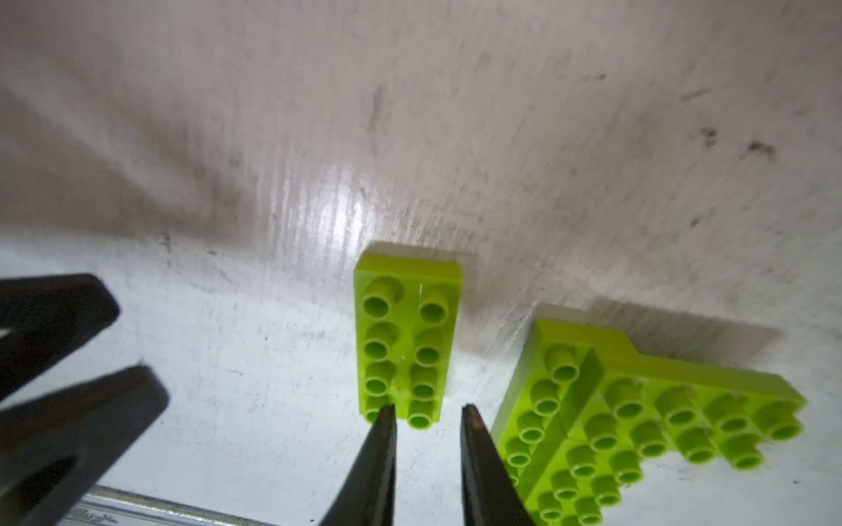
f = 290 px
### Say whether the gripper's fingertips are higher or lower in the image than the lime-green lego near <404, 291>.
Lower.

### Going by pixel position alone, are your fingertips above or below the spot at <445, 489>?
Above.

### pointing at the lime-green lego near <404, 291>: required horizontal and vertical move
7 millimeters to the left / 41 millimeters up.

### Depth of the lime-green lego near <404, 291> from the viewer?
87 millimeters.

